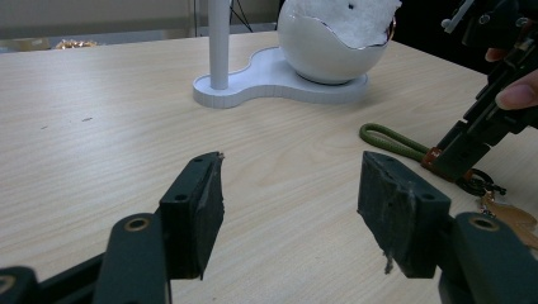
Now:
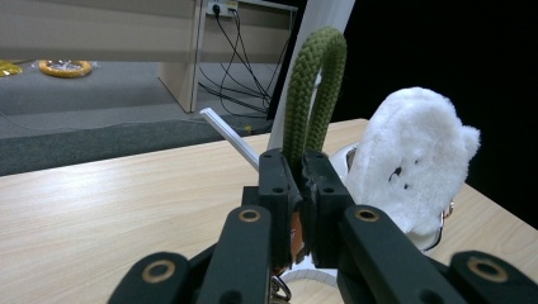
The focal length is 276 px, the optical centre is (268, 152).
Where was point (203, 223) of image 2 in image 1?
[190, 72]
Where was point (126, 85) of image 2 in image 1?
hidden
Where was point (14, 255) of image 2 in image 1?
[46, 81]
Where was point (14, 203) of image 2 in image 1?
[41, 61]
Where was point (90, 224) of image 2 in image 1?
[100, 71]
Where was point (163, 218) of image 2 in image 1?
[157, 69]
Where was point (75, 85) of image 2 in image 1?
hidden
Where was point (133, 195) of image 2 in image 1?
[133, 60]
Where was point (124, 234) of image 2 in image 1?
[126, 76]
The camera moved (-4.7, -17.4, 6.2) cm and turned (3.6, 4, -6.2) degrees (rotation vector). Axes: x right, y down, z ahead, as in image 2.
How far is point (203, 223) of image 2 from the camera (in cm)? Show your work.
In image 1: (190, 72)
Lens distortion: small
Without the rotation = (190, 72) rotated by (-3.6, -4, 6.2) degrees = (179, 80)
Disparity in y = 80 − 223 = -143 px
Pixels from centre = 80 − 152 = -72 px
Depth = (focal length × move down − pixels from centre × move ahead) ÷ disparity = (276 × (-17.4) − (-72) × 6.2) ÷ (-143) = (-4802.4 − (-446.4)) ÷ (-143) = -4356 ÷ (-143) = 30.5 cm
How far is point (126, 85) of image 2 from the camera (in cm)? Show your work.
In image 1: hidden, so can't triangulate
Depth by eye ≈ 185.7 cm
